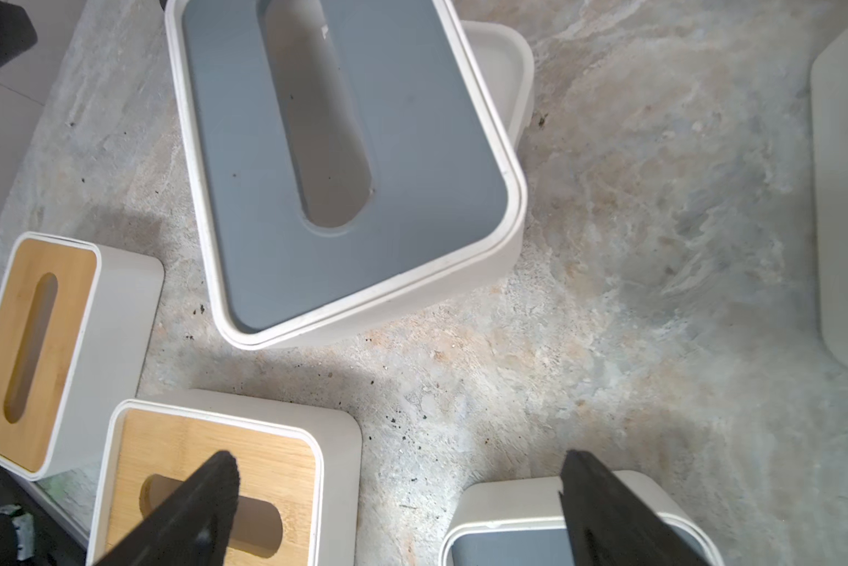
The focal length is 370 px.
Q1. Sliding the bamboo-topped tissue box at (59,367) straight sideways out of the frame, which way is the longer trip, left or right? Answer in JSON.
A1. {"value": "right"}

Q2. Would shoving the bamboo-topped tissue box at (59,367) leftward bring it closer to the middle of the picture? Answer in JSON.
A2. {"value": "no"}

